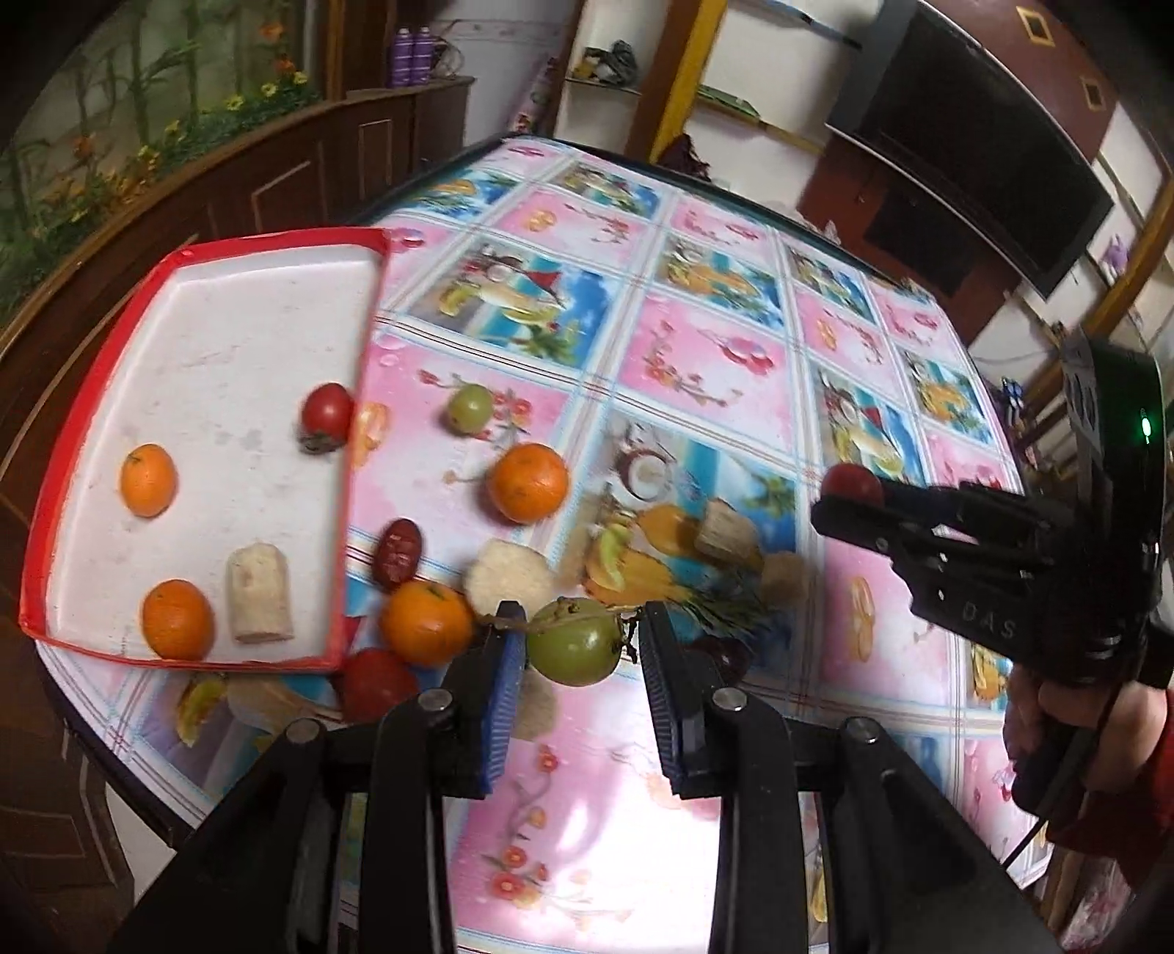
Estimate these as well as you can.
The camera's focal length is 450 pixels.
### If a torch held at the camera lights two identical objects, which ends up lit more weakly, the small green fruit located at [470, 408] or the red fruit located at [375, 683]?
The small green fruit.

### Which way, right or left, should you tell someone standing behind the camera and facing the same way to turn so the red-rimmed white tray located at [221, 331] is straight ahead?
Left.

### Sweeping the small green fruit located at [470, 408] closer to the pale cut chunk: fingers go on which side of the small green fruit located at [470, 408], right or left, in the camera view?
Right.

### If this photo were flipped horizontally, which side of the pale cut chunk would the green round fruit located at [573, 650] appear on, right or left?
Left.

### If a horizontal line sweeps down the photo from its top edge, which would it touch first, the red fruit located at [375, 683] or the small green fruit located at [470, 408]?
The small green fruit.

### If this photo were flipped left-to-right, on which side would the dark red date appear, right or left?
Right.

